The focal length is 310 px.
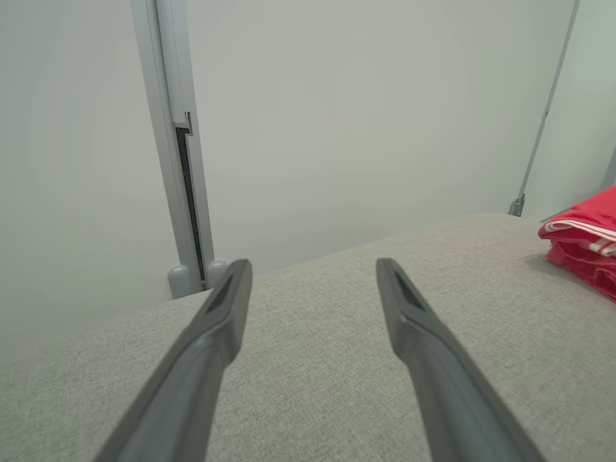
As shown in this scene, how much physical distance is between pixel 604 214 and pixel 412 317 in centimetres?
38.0

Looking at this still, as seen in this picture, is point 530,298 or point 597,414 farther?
point 530,298

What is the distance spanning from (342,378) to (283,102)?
482mm

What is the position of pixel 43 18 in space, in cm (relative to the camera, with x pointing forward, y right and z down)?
(38.3, -32.0, -25.8)

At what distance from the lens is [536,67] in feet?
2.835

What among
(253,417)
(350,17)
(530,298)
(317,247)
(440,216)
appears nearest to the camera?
(253,417)

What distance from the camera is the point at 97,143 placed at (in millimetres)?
458

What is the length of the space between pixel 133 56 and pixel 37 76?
11.8 centimetres

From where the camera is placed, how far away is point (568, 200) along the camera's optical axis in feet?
3.079

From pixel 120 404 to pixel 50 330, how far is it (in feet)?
1.445

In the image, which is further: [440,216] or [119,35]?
[440,216]

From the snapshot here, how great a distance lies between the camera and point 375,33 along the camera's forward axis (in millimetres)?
594

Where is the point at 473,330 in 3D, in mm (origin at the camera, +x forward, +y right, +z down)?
(252, 139, 84)

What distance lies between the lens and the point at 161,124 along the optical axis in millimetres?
491

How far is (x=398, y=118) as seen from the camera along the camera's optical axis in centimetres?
69.4

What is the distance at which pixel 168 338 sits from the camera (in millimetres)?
249

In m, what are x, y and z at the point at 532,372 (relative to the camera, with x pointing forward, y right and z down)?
(0.211, 0.163, 0.103)

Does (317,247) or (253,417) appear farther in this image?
(317,247)

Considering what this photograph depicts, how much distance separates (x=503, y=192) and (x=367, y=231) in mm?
589

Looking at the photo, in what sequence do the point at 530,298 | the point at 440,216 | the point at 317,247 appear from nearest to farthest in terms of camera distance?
the point at 530,298
the point at 317,247
the point at 440,216

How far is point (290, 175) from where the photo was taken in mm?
616

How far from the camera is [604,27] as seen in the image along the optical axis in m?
0.789

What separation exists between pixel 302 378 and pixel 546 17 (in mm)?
1111
